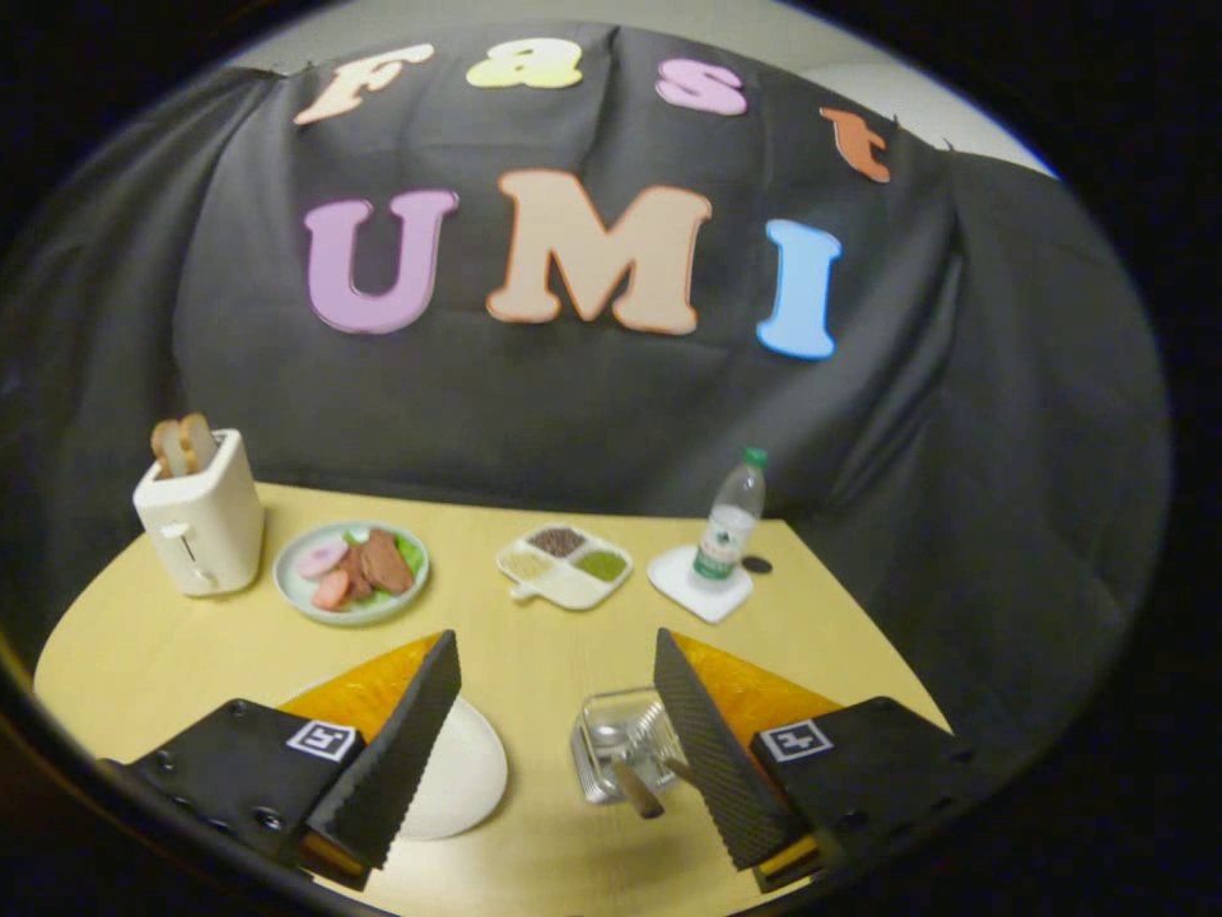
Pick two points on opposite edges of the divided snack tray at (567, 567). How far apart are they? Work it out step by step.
Actual size ≈ 18.3 cm
Opposite edges: (502, 550), (624, 583)
Size in the image = √((624 - 502)² + (583 - 550)²) = 126 px
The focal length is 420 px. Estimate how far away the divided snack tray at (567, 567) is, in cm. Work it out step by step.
Distance from the camera = focal length · actual size / size in the image = 420 · 18.3 / 126 = 61.0 cm
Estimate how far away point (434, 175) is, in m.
0.508
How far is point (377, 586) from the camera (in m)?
0.459
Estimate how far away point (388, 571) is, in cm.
47.8
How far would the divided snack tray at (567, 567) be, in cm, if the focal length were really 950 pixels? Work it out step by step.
Distance from the camera = focal length · actual size / size in the image = 950 · 18.3 / 126 = 138.0 cm
